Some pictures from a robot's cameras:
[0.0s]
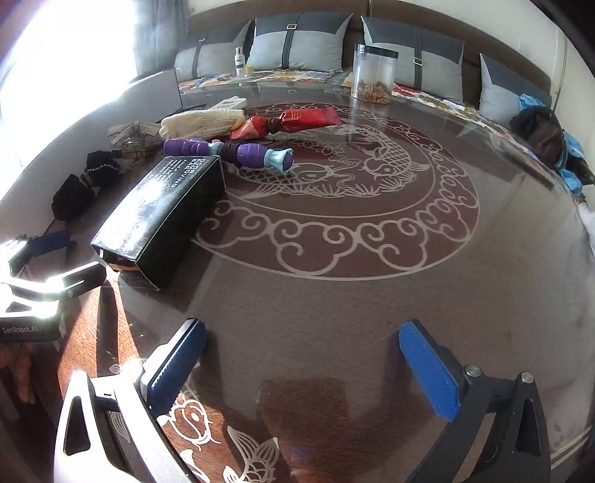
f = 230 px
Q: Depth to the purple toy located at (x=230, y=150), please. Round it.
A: 18 cm.
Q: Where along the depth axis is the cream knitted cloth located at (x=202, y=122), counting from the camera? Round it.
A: 21 cm.
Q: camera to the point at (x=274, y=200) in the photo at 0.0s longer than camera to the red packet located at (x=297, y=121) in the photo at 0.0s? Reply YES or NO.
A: NO.
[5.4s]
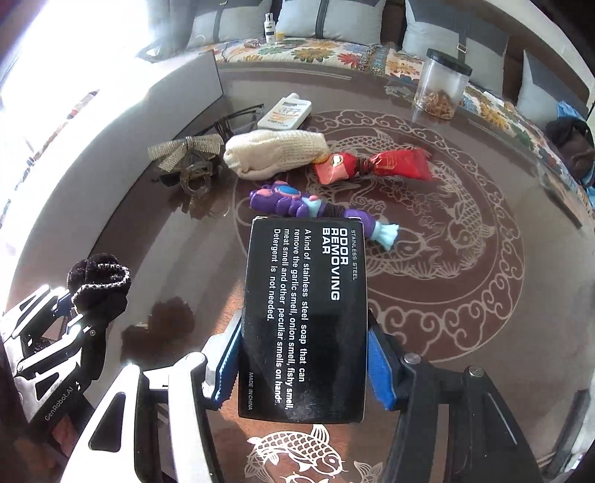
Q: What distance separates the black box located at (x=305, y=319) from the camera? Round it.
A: 9 cm.
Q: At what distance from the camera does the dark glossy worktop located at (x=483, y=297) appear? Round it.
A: 17 cm.
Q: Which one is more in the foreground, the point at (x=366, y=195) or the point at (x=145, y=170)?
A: The point at (x=366, y=195).
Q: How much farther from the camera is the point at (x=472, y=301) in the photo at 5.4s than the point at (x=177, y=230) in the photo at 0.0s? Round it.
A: 4 cm.
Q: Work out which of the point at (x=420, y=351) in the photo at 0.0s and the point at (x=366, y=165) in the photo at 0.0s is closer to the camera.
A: The point at (x=420, y=351) in the photo at 0.0s.
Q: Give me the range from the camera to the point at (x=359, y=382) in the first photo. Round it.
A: 10 cm.
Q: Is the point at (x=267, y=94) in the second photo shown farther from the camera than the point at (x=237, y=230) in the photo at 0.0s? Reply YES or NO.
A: YES.
